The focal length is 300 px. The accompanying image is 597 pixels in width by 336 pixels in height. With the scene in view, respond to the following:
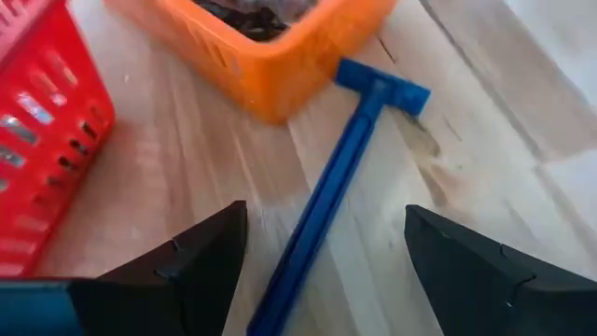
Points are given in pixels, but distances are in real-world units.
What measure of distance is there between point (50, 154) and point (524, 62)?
0.19 metres

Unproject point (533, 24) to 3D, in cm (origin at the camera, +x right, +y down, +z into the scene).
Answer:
(10.8, -6.8, 13.9)

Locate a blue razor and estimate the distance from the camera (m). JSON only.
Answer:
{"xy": [340, 177], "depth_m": 0.107}

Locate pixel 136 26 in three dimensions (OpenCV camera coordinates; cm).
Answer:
(-7.6, -6.7, 13.9)

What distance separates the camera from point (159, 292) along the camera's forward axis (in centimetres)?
5.1

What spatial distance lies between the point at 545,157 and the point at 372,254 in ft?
0.26

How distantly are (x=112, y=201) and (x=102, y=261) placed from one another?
0.069 ft

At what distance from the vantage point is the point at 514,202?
108 mm

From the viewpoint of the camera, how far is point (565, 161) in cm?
11.4

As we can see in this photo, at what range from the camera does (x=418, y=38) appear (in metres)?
0.14

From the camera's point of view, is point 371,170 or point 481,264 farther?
point 371,170

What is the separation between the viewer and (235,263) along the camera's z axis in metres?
0.09

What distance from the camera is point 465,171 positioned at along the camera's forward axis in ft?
0.37

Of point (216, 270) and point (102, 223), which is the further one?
point (102, 223)

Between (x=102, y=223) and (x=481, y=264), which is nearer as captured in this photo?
(x=481, y=264)

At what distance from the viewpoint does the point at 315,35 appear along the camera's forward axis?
8.9 centimetres

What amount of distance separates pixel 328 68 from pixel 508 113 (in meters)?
0.08

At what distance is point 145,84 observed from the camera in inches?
5.01
